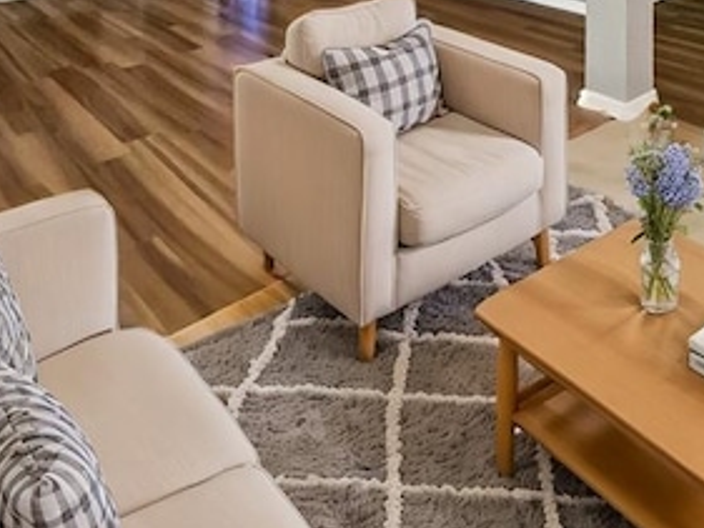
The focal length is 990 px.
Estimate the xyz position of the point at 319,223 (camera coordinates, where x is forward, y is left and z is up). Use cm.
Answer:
(289, 9, 12)

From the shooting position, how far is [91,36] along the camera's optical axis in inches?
257

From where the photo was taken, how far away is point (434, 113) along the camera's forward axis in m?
3.32

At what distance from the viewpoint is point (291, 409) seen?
2705 mm

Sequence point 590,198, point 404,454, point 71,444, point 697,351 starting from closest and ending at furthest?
point 71,444 < point 697,351 < point 404,454 < point 590,198

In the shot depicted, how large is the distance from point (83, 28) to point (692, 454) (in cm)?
578

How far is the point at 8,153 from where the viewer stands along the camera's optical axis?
4644mm

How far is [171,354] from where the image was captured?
2128 mm

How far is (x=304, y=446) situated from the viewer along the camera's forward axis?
2.56m

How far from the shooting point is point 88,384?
1996mm

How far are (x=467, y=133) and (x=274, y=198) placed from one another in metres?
0.65

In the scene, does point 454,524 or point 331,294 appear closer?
point 454,524

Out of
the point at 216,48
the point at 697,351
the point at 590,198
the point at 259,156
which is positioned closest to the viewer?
the point at 697,351

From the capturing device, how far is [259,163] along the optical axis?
3119 millimetres

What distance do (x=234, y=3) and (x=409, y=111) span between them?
4481 mm

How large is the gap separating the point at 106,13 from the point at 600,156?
4.11 m

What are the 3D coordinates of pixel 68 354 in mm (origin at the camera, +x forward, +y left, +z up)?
(2128, 572, -185)

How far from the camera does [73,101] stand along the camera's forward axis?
5311 mm

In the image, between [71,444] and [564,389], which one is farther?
[564,389]

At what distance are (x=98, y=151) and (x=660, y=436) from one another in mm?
3370

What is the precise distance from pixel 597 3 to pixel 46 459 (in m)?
4.09

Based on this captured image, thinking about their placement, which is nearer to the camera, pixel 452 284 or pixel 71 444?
pixel 71 444

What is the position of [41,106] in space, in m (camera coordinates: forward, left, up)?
(5.25, 1.55, 0.80)
